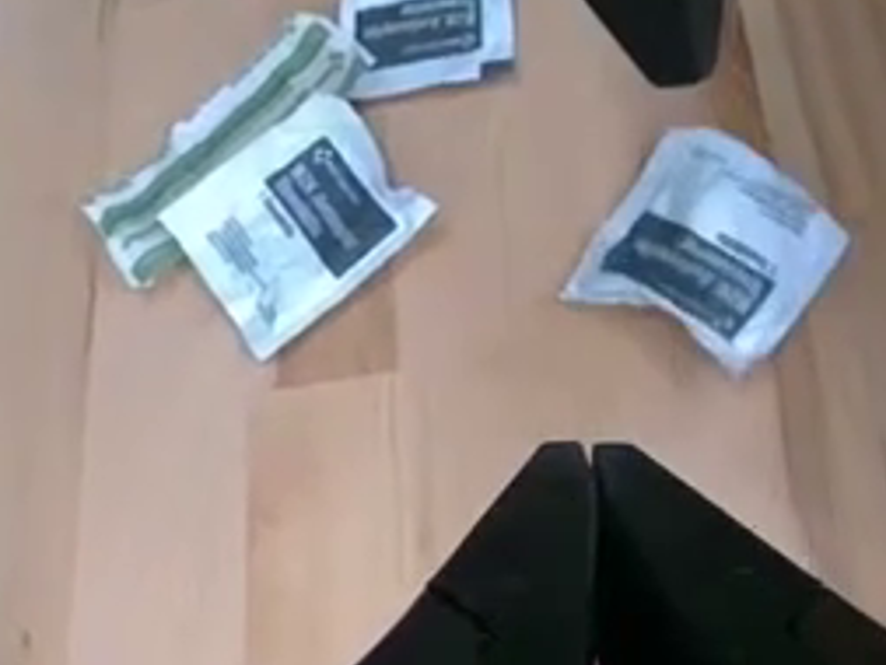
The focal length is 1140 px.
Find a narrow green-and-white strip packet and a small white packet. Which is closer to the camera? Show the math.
Narrow green-and-white strip packet: at (313, 61), depth ≈ 30.9 cm
Small white packet: at (719, 250), depth ≈ 25.8 cm
Comparison: 25.8 < 30.9
Closer to the camera: small white packet
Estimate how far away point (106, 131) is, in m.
0.320
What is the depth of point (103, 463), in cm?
27.6
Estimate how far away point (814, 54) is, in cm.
27.6
